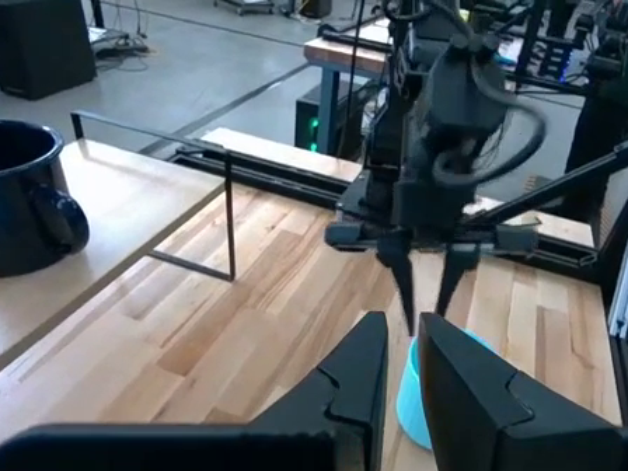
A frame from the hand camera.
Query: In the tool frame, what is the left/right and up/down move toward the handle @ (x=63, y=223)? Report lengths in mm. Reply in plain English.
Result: The sideways and vertical offset from the gripper's axis to the handle @ (x=63, y=223) is 238 millimeters left and 36 millimeters down.
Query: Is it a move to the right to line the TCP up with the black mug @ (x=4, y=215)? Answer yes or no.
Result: no
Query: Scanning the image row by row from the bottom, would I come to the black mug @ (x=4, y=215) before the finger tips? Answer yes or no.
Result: No.
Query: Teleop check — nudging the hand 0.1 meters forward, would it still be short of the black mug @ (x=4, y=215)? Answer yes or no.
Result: yes
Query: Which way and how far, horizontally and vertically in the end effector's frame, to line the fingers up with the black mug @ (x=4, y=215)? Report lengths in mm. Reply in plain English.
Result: To center the black mug @ (x=4, y=215) on the tool axis, the gripper moves 270 millimeters left and 27 millimeters down.
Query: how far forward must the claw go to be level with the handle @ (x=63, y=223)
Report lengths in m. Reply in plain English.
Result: The axial distance from the jaws to the handle @ (x=63, y=223) is 0.227 meters.
